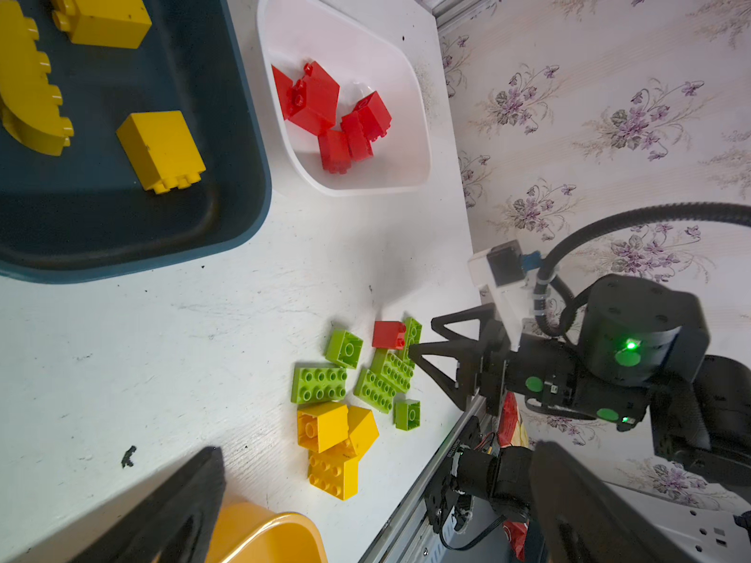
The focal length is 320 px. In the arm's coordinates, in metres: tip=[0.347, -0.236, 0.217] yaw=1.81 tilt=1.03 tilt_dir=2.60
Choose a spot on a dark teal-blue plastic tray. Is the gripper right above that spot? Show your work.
Dark teal-blue plastic tray: pixel (45, 219)
Spot straight below the gripper: (160, 392)
Error right in the image ~ -0.071 m
Error up in the image ~ 0.099 m
Image right, in the arm's axes = (cos(yaw), sin(yaw)) = (cos(1.81), sin(1.81)) = (-0.237, 0.972)
Image up, in the arm's axes = (-sin(yaw), cos(yaw)) = (-0.972, -0.237)
Move = error right * image right + error up * image up = -0.071 * (-0.237, 0.972) + 0.099 * (-0.972, -0.237) = (-0.079, -0.092) m
Goal = tip + move = (0.347, -0.236) + (-0.079, -0.092) = (0.268, -0.328) m
Length of the move = sqrt((-0.079)**2 + (-0.092)**2) = 0.121 m
Lined up (within 0.02 m)? 0.121 >= 0.02, so no
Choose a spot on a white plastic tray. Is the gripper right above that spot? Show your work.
White plastic tray: pixel (307, 32)
Spot straight below the gripper: (160, 392)
Error right in the image ~ 0.077 m
Error up in the image ~ 0.314 m
Image right, in the arm's axes = (cos(yaw), sin(yaw)) = (cos(1.81), sin(1.81)) = (-0.237, 0.972)
Image up, in the arm's axes = (-sin(yaw), cos(yaw)) = (-0.972, -0.237)
Move = error right * image right + error up * image up = 0.077 * (-0.237, 0.972) + 0.314 * (-0.972, -0.237) = (-0.323, 0.000) m
Goal = tip + move = (0.347, -0.236) + (-0.323, 0.000) = (0.024, -0.236) m
Length of the move = sqrt((-0.323)**2 + 0.000**2) = 0.323 m
Lined up (within 0.02 m)? 0.323 >= 0.02, so no
